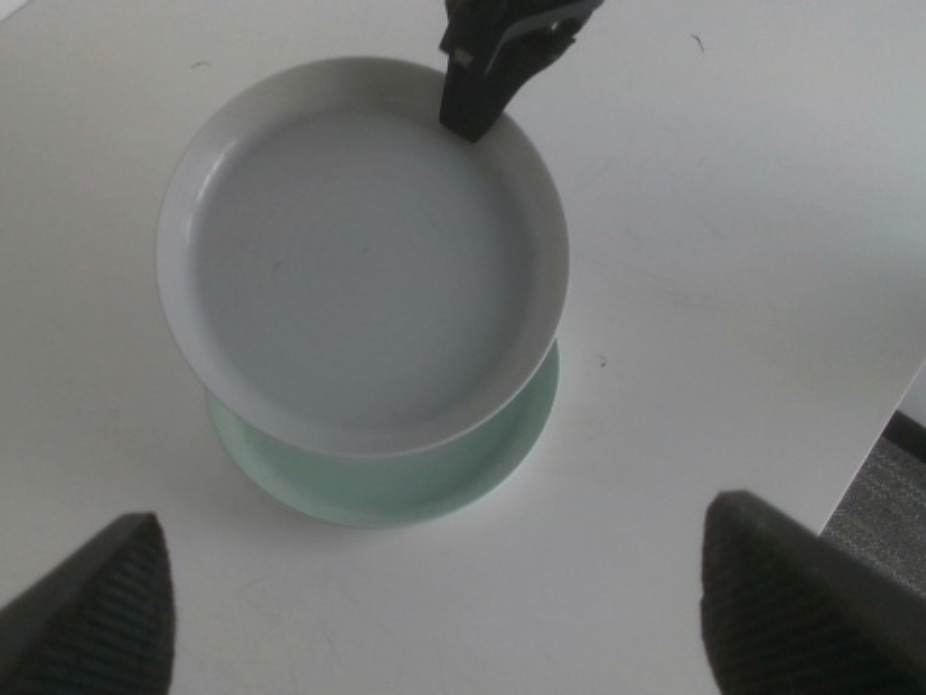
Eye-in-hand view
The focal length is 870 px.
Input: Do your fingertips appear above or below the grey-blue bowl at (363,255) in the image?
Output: below
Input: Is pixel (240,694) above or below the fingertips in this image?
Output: below
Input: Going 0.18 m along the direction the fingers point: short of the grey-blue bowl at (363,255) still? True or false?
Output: true
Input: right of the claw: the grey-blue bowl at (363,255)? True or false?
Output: false
